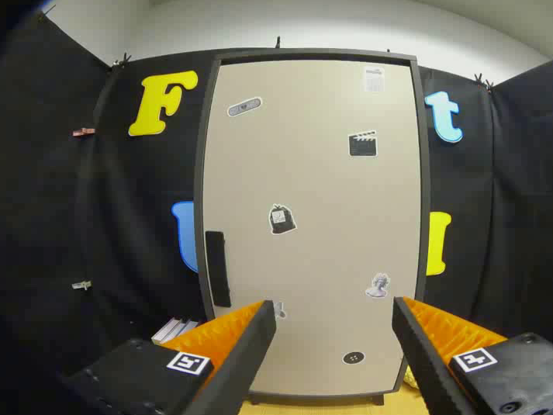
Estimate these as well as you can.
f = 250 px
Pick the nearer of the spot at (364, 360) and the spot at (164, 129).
The closer one is the spot at (364, 360).
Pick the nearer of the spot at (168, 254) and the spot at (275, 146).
The closer one is the spot at (275, 146).
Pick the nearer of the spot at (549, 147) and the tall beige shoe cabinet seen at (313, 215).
The closer one is the tall beige shoe cabinet seen at (313, 215).
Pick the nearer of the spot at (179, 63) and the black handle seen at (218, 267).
The closer one is the black handle seen at (218, 267).
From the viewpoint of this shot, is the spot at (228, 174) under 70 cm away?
yep
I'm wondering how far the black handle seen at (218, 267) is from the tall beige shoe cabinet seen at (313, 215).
Roughly 17.8 cm.
